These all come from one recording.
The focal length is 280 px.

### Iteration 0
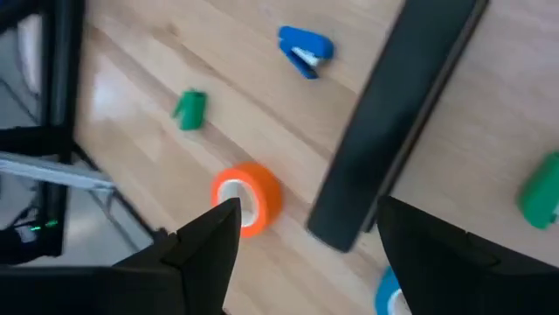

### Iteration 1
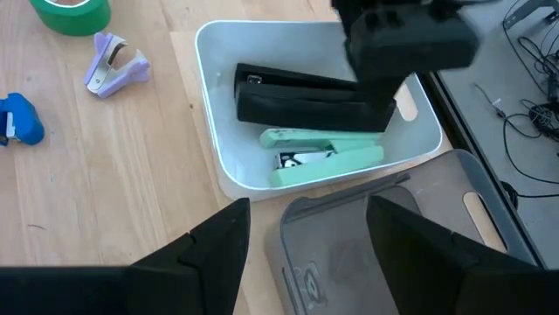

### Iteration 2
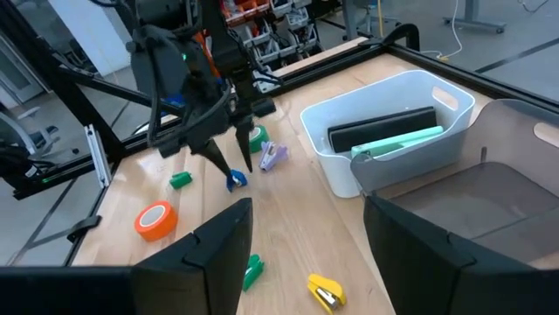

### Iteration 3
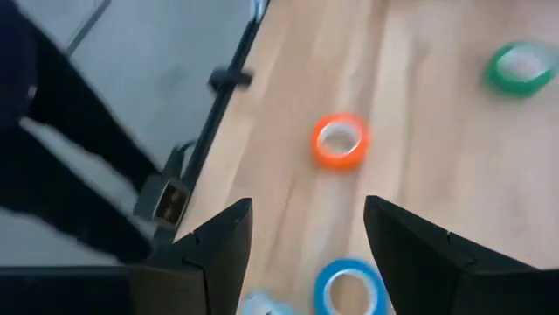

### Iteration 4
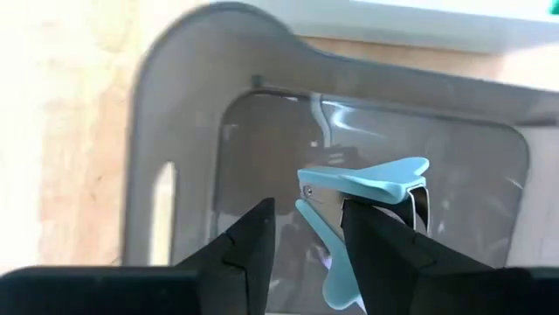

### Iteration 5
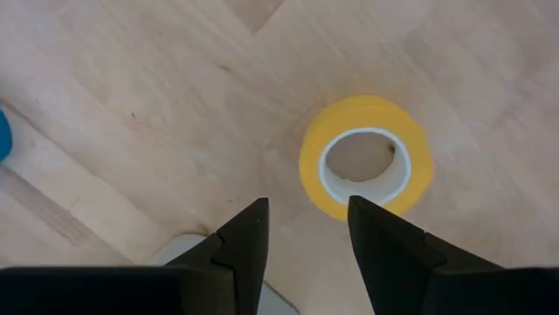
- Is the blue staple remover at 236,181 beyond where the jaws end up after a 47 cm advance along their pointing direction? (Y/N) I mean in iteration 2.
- N
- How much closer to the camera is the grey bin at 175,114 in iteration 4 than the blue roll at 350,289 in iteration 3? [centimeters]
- 12.5 cm
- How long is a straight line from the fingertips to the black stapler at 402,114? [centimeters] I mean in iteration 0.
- 6.6 cm
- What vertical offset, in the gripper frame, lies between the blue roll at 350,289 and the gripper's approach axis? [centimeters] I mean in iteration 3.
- Down by 15.2 cm
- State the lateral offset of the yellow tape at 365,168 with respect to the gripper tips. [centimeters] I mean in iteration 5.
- Right by 3.8 cm
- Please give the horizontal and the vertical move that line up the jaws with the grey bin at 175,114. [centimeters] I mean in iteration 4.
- Left by 6.4 cm, then up by 2.7 cm
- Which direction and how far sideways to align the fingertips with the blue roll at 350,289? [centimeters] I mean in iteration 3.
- Right by 5.5 cm
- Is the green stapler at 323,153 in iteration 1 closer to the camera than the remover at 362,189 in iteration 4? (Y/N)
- N
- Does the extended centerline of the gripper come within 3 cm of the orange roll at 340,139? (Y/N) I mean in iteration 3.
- N
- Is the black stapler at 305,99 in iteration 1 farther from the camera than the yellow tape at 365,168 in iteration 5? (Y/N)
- Y
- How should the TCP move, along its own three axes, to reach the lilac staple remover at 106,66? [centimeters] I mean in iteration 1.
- Left by 16.5 cm, then up by 4.5 cm, then forward by 16.5 cm
